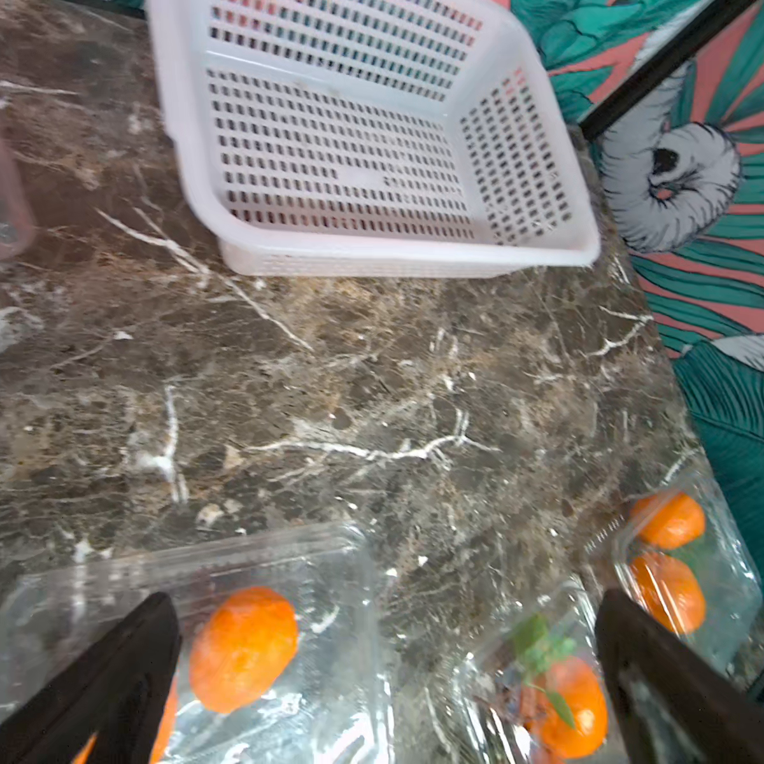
Would the gripper's fingertips need to travel 310 mm or less in a straight line to reach the container near column 319, row 717?
yes
Okay, so there's the white perforated basket near column 365, row 128. Is the orange near column 242, row 650 farther from the camera than that, or closer?
closer
vertically in the picture, does the orange near column 242, row 650 go down or up to reach the white perforated basket near column 365, row 128?
up
To reach the orange near column 242, row 650, which way would the white perforated basket near column 365, row 128 need to slide across the image, right or left?
left
